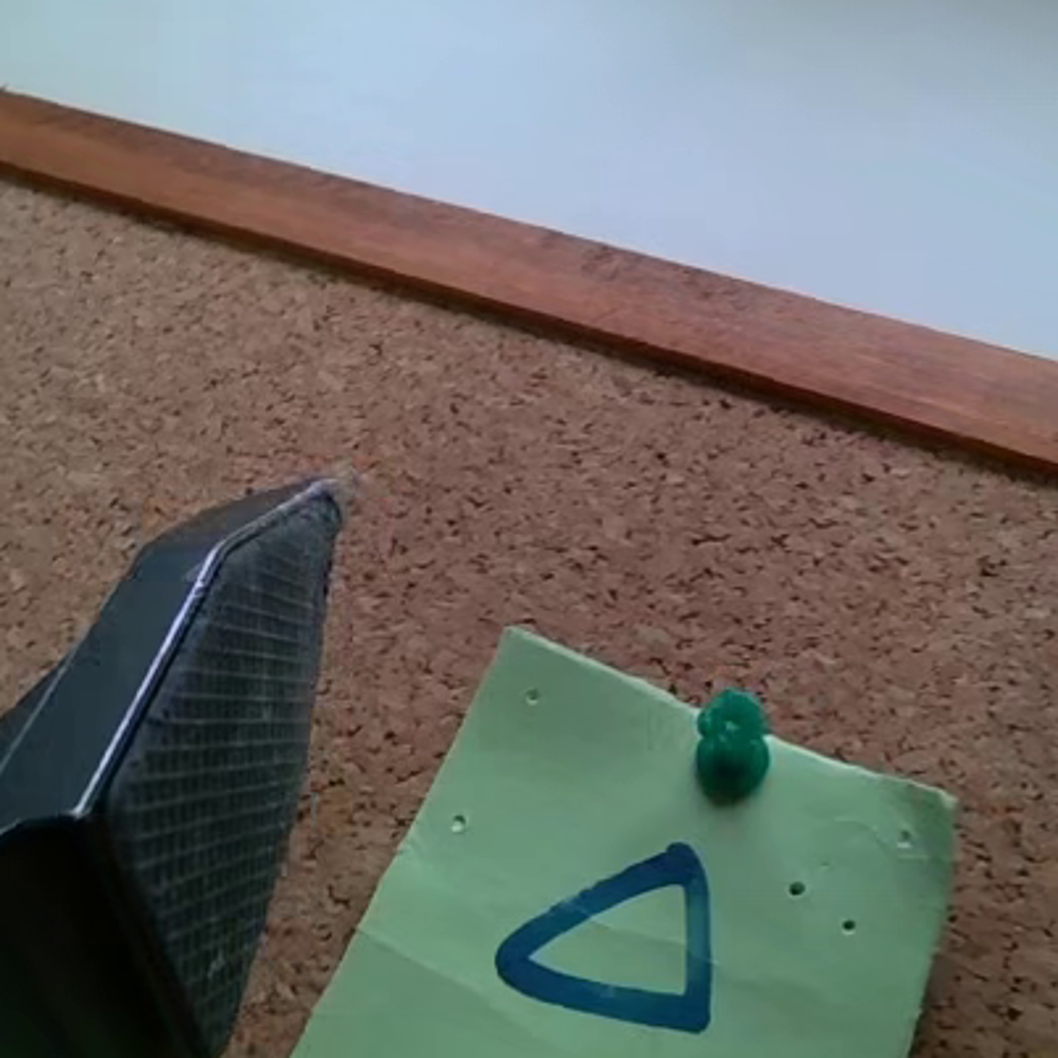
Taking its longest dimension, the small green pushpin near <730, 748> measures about 1.2 cm.
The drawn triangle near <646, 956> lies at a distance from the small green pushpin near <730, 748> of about 2.3 cm.
